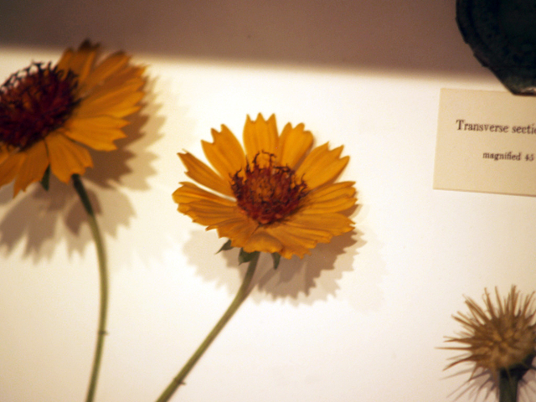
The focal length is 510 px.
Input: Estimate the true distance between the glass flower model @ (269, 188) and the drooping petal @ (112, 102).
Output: 70 mm
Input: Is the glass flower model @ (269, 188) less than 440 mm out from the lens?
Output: yes
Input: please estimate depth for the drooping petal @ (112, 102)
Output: The camera is 195 mm from the drooping petal @ (112, 102).
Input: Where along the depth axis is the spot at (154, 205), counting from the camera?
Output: Around 204 mm.
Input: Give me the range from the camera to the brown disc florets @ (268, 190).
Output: The depth is 180 mm.
